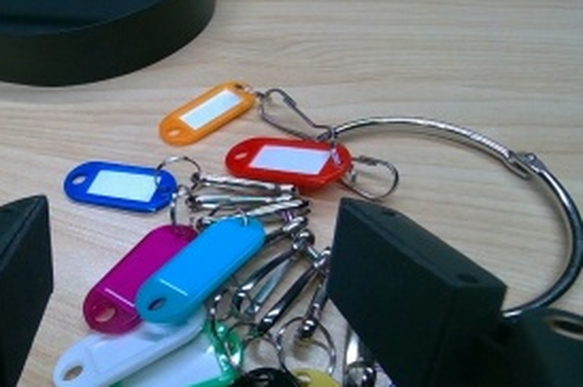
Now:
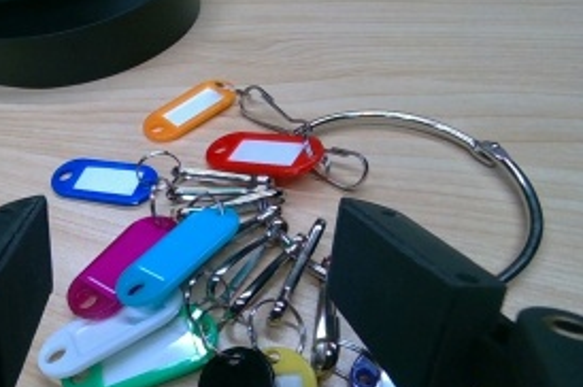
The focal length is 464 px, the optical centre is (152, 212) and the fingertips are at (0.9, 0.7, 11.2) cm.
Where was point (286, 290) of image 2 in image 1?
[315, 307]
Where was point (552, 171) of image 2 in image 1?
out of view
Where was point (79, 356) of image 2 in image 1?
[98, 374]
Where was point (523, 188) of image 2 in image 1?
[562, 203]
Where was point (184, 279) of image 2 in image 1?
[208, 294]
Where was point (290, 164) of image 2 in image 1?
[316, 173]
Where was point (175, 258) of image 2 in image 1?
[197, 270]
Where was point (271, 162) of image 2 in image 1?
[295, 170]
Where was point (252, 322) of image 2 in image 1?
[280, 341]
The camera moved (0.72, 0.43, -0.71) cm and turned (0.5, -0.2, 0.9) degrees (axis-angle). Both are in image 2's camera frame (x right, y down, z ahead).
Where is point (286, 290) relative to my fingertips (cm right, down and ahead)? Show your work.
In image 1: (315, 307)
Lens distortion: small
Without the rotation = (315, 307) rotated by (-0.5, 0.2, -0.9) degrees = (319, 309)
Shift in x = 319 - 286 = 33 px
Pixels from centre = 319 - 152 = 167 px
Depth = (focal length × move right - pixels from centre × move ahead) / shift = (464 × 0.72 - 167 × (-0.71)) / 33 = (334.08 - (-118.57)) / 33 = 452.65 / 33 = 13.7 cm
Right of the camera = (x - centre x) × depth / focal length = (286 - 152) × 13.7 / 464 = 4.0 cm
Down from the camera = (y - centre y) × depth / focal length = (290 - 212) × 13.7 / 464 = 2.3 cm
Offset = (right, down, depth) - fingertips = (4.0, 2.3, 13.7) - (0.9, 0.7, 11.2) = (3.1, 1.6, 2.5) cm
If I closed now, would that point be between the fingertips? no
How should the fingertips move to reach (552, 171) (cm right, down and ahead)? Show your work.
In image 1: out of view, so can't triangulate
Depth ≈ 15.6 cm
Right of the camera ≈ 13.6 cm
Down from the camera ≈ -1.4 cm
Offset = (right, down, depth) - fingertips = (13.6, -1.4, 15.6) - (0.9, 0.7, 11.2) = (12.7, -2.1, 4.4) cm
If I closed now, would that point be between the fingertips? no
